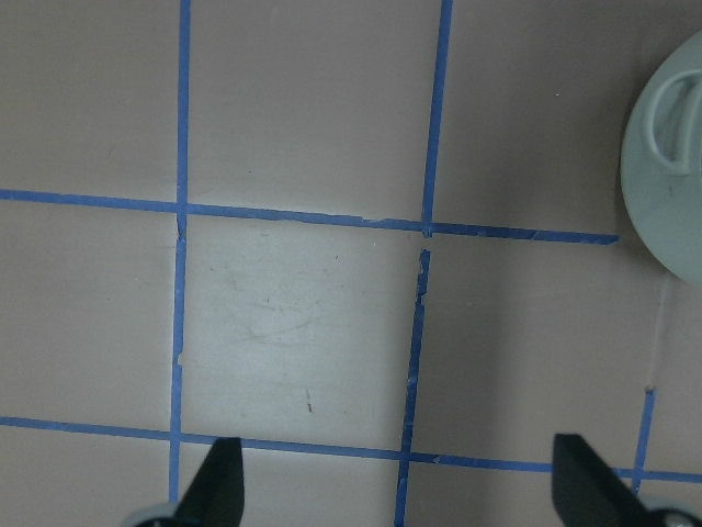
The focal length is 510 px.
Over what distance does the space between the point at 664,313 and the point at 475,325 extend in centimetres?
18.3

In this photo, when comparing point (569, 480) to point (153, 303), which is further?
point (153, 303)

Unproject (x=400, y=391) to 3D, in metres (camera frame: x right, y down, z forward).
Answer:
(0.047, 0.127, 0.514)

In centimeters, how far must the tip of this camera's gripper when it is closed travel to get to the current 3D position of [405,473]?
40.1

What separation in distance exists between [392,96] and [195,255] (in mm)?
242

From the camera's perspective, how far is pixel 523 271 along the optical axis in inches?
19.42

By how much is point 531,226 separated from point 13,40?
0.518 m

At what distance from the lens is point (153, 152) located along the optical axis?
0.485 m

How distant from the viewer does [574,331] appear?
0.501 meters

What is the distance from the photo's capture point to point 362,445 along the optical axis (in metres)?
0.523

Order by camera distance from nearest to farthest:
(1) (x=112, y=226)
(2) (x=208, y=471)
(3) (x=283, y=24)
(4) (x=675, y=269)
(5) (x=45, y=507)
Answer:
(2) (x=208, y=471), (4) (x=675, y=269), (3) (x=283, y=24), (1) (x=112, y=226), (5) (x=45, y=507)

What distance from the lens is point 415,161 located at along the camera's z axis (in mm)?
481

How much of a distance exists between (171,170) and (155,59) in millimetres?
102

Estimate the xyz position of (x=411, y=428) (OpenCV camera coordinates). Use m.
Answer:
(0.059, 0.166, 0.519)

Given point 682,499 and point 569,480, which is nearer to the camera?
point 569,480

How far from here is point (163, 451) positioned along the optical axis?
1.739ft

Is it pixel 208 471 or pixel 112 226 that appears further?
pixel 112 226

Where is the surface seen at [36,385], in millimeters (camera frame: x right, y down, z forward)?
(-327, 124, 523)

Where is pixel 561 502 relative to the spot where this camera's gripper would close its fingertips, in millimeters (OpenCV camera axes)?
(45, 8, -20)

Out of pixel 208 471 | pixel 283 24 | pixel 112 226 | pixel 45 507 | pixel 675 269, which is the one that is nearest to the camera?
pixel 208 471

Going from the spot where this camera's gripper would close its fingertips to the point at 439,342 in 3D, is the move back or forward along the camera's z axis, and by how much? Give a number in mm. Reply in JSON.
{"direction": "forward", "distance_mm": 345}

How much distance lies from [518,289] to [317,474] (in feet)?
0.917

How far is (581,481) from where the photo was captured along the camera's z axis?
0.126m

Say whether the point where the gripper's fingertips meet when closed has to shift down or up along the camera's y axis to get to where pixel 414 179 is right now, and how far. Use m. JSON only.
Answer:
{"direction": "up", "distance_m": 0.139}

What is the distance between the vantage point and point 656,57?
46.2 cm

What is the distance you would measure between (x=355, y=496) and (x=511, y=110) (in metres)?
0.416

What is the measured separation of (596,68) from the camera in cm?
46.4
